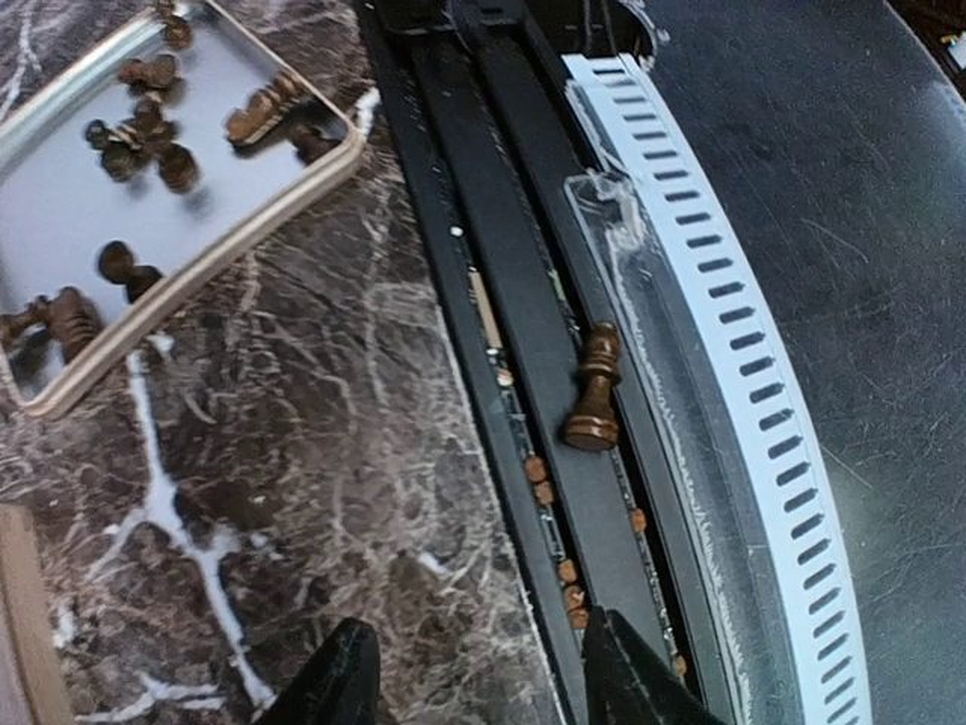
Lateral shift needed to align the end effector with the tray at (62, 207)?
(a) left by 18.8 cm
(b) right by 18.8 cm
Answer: a
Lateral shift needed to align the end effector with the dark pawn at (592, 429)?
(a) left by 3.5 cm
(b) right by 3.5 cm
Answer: b
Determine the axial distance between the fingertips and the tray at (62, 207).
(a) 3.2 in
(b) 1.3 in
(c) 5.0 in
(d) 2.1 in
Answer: c
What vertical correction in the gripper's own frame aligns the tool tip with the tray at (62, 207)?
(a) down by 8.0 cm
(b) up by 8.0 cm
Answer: b
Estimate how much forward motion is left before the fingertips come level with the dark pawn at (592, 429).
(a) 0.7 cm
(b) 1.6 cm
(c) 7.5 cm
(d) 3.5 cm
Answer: c
